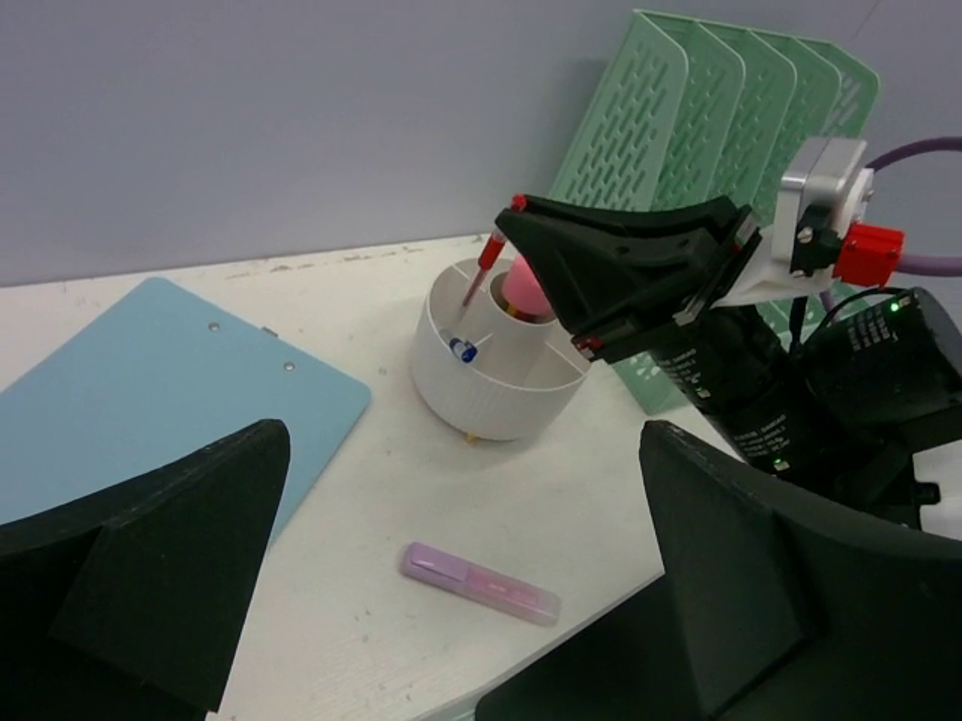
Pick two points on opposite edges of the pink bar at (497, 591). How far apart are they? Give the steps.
True span ≈ 12.0 cm
Opposite edges: (403, 556), (558, 614)
Apparent span = √((558 − 403)² + (614 − 556)²) = 165 px
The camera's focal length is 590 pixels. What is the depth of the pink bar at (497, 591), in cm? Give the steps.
Depth = focal length × true span ÷ apparent span = 590 × 12.0 ÷ 165 = 42.9 cm
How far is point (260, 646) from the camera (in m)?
0.36
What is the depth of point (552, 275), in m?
0.32
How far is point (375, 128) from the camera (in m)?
0.52
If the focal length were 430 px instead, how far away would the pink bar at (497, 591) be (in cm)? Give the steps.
Depth = focal length × true span ÷ apparent span = 430 × 12.0 ÷ 165 = 31.3 cm
